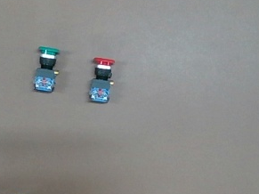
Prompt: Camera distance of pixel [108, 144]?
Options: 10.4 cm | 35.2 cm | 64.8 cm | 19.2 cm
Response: 64.8 cm

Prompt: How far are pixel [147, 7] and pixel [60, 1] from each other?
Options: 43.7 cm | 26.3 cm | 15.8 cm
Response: 15.8 cm

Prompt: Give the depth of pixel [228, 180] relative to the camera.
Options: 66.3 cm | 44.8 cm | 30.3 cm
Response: 66.3 cm

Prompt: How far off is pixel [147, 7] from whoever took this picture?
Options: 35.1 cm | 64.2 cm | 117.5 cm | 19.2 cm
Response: 64.2 cm

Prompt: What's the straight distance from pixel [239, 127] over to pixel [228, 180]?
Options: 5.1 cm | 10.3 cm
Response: 10.3 cm

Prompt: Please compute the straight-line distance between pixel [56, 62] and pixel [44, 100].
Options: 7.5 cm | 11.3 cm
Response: 7.5 cm

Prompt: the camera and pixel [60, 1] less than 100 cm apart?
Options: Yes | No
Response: Yes

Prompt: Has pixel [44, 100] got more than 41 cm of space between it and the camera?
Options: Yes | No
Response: Yes

